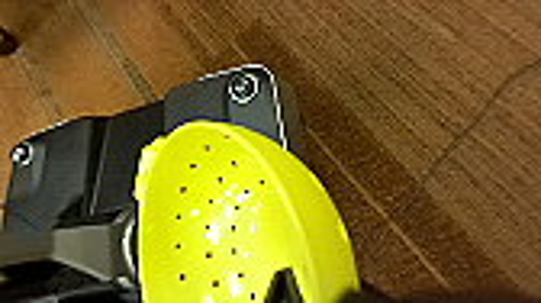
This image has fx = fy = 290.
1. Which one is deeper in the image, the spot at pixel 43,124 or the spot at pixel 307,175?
the spot at pixel 43,124
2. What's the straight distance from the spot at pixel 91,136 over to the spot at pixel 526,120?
93.8 cm
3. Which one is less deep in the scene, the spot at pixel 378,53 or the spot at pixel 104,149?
the spot at pixel 104,149
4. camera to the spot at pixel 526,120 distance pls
63.7 cm
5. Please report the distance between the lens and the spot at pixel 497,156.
64.0 cm
